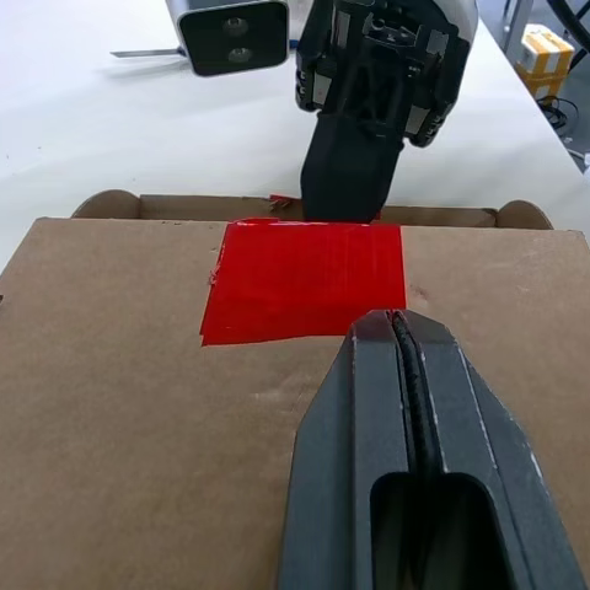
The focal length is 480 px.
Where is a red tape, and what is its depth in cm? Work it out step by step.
Pixel: (289, 279)
Edge pixels: (212, 283), (403, 273)
Apparent size = √((403 − 212)² + (283 − 273)²) = 191 px
True size ≈ 4.5 cm
Depth = focal length × true size / apparent size = 480 × 4.5 / 191 = 11.3 cm
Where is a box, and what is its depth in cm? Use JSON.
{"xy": [128, 445], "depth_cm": 8.9}
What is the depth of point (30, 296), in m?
0.109
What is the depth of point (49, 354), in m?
0.101
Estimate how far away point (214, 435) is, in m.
0.090
